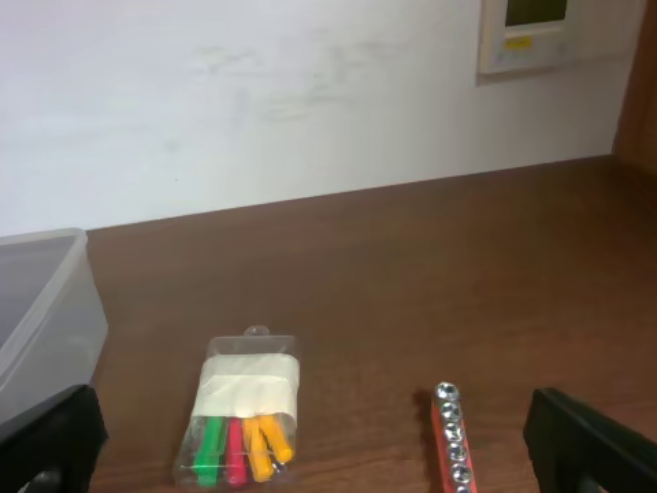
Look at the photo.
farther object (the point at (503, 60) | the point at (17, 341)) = The point at (503, 60).
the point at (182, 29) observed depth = 50.4 centimeters.
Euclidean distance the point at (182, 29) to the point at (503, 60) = 41.0 centimeters.
